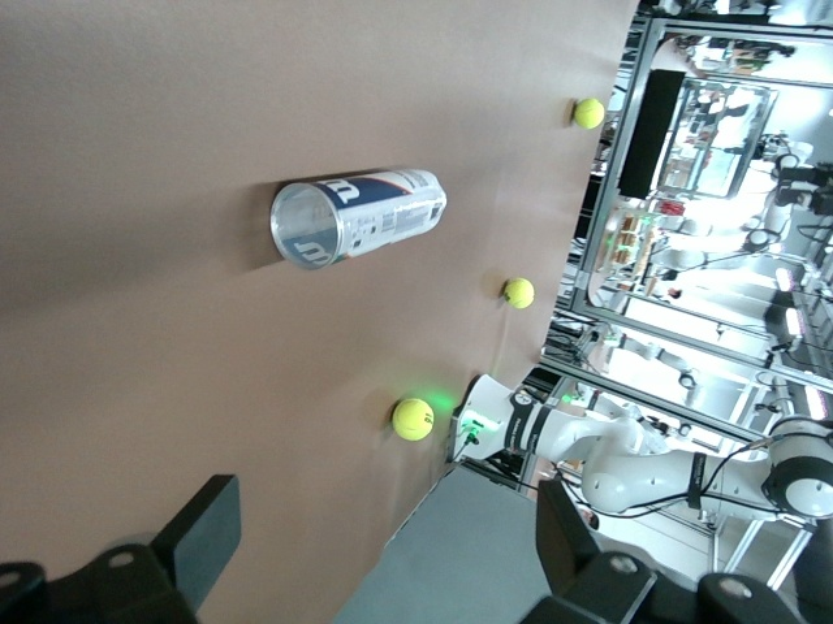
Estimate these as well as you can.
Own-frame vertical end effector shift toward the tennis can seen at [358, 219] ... Up.
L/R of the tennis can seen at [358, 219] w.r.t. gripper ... Left.
